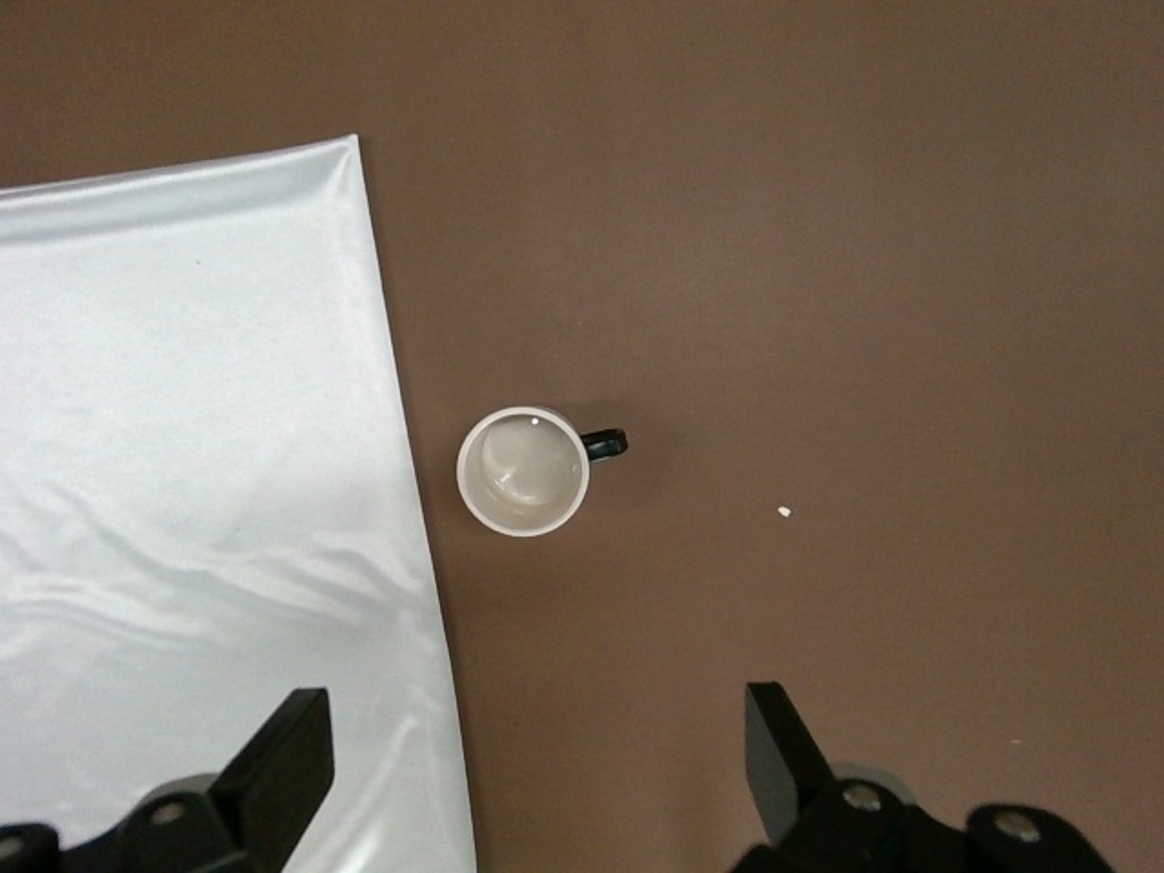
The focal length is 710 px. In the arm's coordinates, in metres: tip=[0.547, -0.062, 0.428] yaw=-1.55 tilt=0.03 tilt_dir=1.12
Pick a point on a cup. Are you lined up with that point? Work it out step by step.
Cup: at (522, 462)
Spot straight below the gripper: (581, 473)
Offset right in the picture ~ -0.052 m
Offset up in the picture ~ -0.002 m
Picture right, in the arm's axes = (cos(yaw), sin(yaw)) = (cos(-1.55), sin(-1.55)) = (0.021, -1.000)
Picture up, in the arm's axes = (-sin(yaw), cos(yaw)) = (1.000, 0.021)
Move = offset right * picture right + offset up * picture up = -0.052 * (0.021, -1.000) + (-0.002) * (1.000, 0.021) = (-0.003, 0.052) m
New position = tip + move = (0.547, -0.062) + (-0.003, 0.052) = (0.544, -0.010) m
Distance to move = sqrt((-0.003)**2 + 0.052**2) = 0.052 m
Lined up (within 0.02 m)? 0.052 >= 0.02, so no
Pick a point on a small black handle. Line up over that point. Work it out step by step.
Small black handle: at (604, 444)
Spot straight below the gripper: (581, 473)
Offset right in the picture ~ 0.016 m
Offset up in the picture ~ 0.019 m
Picture right, in the arm's axes = (cos(yaw), sin(yaw)) = (cos(-1.55), sin(-1.55)) = (0.021, -1.000)
Picture up, in the arm's axes = (-sin(yaw), cos(yaw)) = (1.000, 0.021)
Move = offset right * picture right + offset up * picture up = 0.016 * (0.021, -1.000) + 0.019 * (1.000, 0.021) = (0.019, -0.016) m
New position = tip + move = (0.547, -0.062) + (0.019, -0.016) = (0.566, -0.078) m
Distance to move = sqrt(0.019**2 + (-0.016)**2) = 0.025 m
Already lined up (within 0.02 m)? 0.025 >= 0.02, so no
